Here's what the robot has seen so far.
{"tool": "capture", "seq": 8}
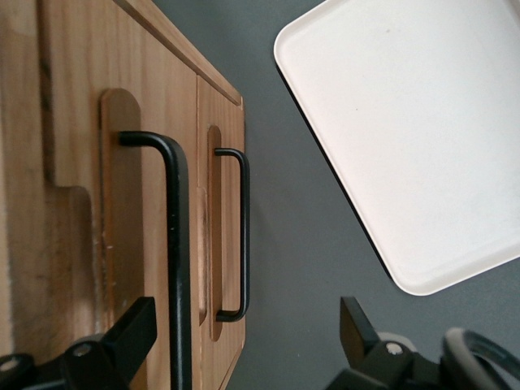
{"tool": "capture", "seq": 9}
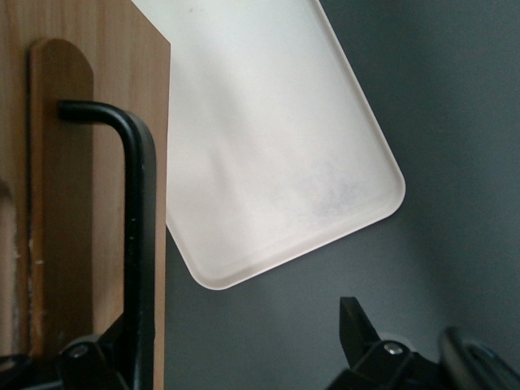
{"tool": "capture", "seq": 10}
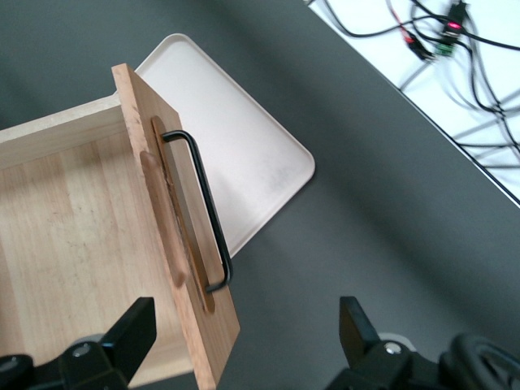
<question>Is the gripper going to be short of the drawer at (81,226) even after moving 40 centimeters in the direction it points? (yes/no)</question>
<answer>no</answer>
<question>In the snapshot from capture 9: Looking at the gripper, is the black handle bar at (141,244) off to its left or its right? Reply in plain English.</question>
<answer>Left.</answer>
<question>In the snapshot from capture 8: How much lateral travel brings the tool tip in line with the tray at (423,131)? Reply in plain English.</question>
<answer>Estimate: 20.2 centimeters to the right.</answer>
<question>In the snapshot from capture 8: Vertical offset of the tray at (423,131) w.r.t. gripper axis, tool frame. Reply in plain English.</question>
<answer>Jog 10.2 centimeters up.</answer>
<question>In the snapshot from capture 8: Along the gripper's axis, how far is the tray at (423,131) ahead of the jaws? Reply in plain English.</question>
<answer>About 24.1 centimeters, forward only.</answer>
